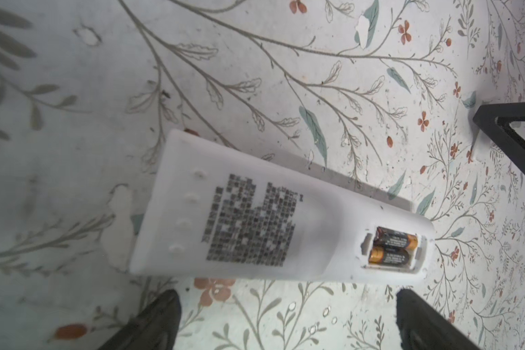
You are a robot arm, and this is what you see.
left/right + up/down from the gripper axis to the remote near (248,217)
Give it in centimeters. left by 1.6 / up by 3.1
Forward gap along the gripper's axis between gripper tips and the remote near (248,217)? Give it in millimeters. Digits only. 13
